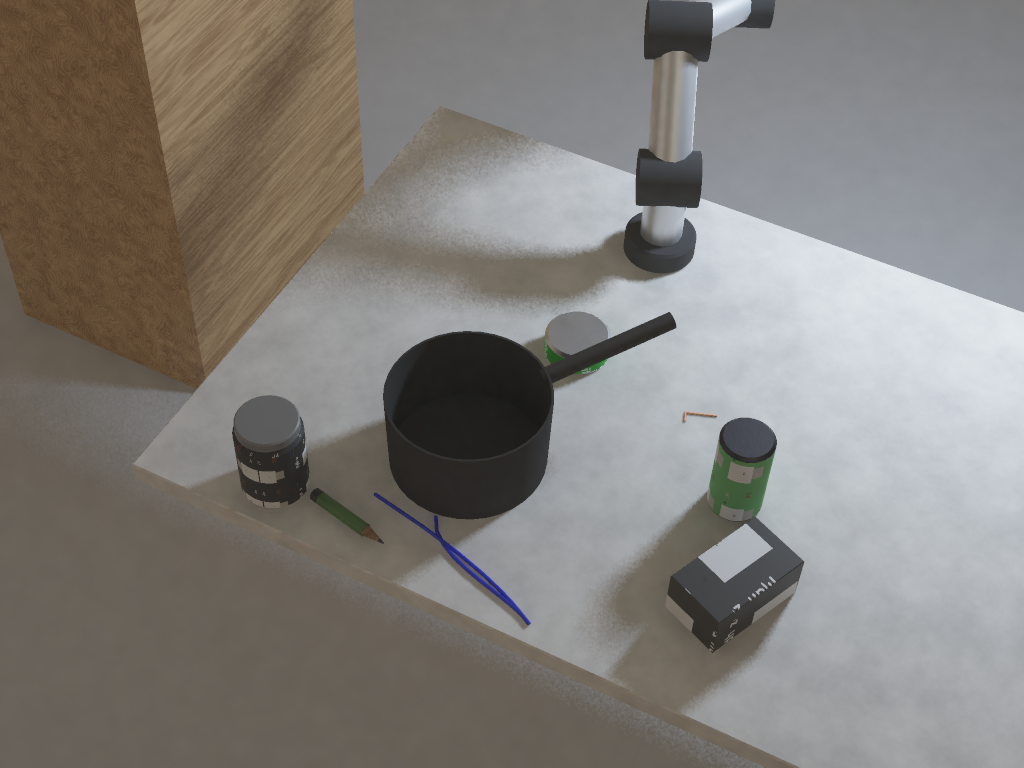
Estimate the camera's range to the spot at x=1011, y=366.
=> 2.03 metres
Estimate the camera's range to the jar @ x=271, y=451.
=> 1.77 metres
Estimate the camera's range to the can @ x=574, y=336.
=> 1.99 metres
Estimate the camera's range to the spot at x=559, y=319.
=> 2.01 metres
